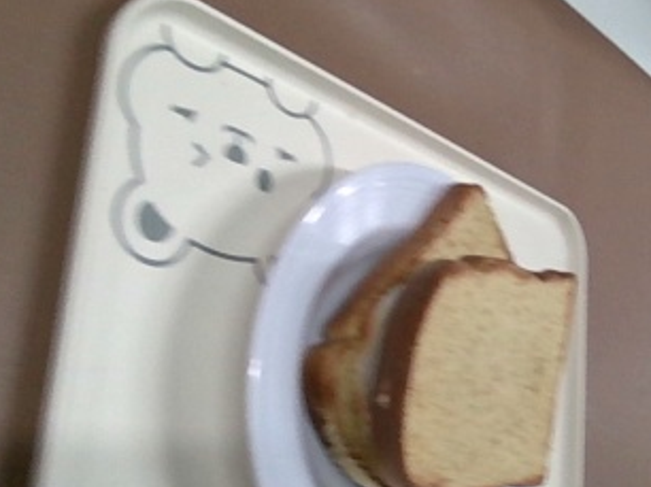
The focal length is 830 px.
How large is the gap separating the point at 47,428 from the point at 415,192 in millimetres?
202

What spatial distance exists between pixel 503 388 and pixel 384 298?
0.230ft

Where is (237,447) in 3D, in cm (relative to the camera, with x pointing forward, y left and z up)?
(36.1, 3.7, -8.8)

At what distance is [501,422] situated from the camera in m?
0.381

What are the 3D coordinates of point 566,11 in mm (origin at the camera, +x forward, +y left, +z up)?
(643, -193, 186)

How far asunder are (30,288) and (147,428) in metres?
0.069

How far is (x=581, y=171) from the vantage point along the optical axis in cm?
62.9

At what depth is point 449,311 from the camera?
13.43 inches

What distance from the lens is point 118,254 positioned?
0.333m

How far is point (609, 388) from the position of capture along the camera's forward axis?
2.038 ft

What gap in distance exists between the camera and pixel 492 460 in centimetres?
38.0

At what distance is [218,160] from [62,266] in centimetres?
8.5

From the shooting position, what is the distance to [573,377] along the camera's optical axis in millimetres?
574

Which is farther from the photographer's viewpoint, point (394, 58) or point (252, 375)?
point (394, 58)

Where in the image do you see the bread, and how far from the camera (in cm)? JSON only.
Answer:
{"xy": [479, 371], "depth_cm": 36.3}

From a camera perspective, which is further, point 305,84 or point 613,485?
point 613,485

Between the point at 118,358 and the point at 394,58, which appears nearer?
the point at 118,358

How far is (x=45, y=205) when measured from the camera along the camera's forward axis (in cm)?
31.8
